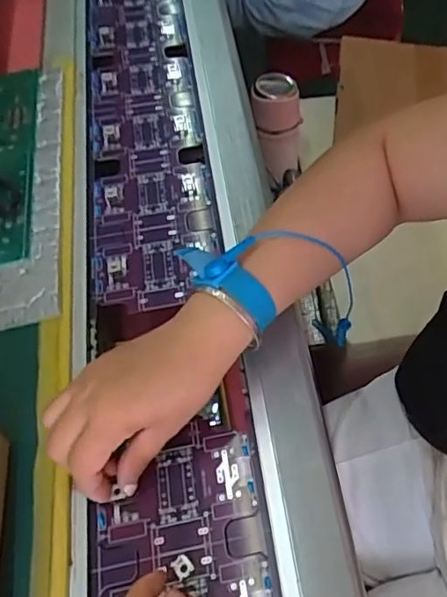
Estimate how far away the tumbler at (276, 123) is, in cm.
71.5
